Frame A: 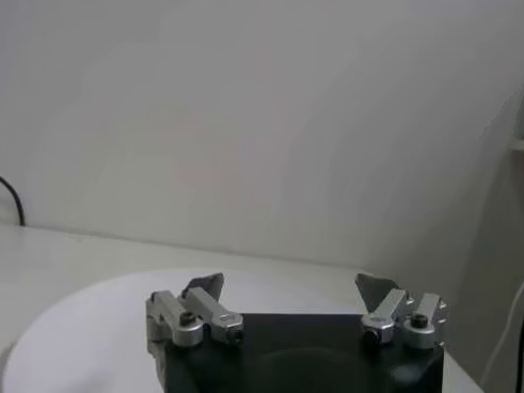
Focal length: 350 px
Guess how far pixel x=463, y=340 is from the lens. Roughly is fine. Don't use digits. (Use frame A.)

Twenty-seven inches.

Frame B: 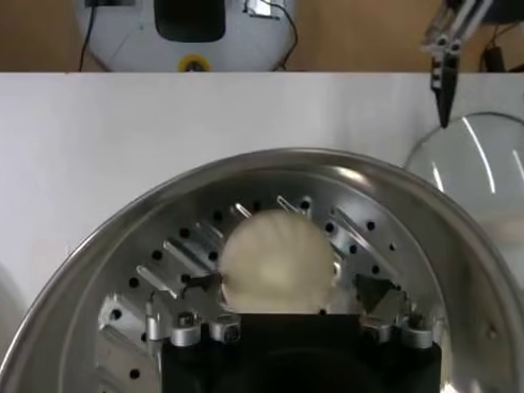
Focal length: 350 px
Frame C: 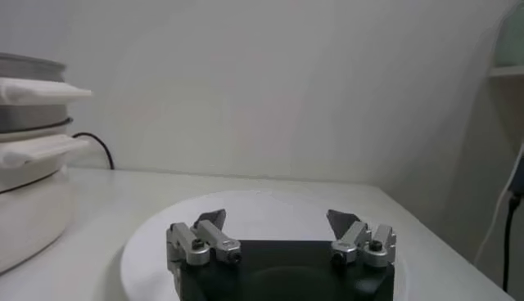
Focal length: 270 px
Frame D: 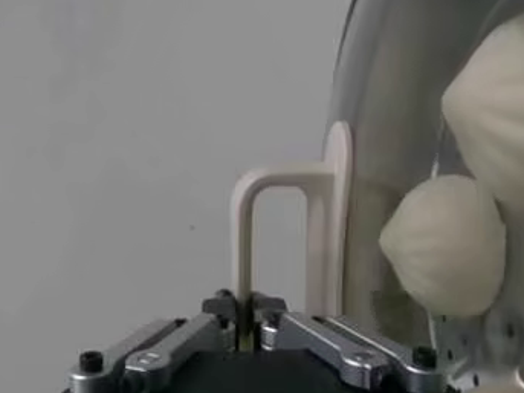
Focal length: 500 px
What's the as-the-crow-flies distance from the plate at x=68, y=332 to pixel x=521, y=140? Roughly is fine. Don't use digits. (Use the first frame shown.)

Twenty-nine inches.

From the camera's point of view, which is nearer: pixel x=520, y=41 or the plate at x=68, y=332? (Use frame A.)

The plate at x=68, y=332.

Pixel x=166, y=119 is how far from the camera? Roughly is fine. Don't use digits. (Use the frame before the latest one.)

Twenty-four inches.

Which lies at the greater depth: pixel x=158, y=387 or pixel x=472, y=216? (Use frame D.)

Pixel x=472, y=216.

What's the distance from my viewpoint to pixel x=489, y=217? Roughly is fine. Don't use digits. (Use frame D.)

Ten inches.

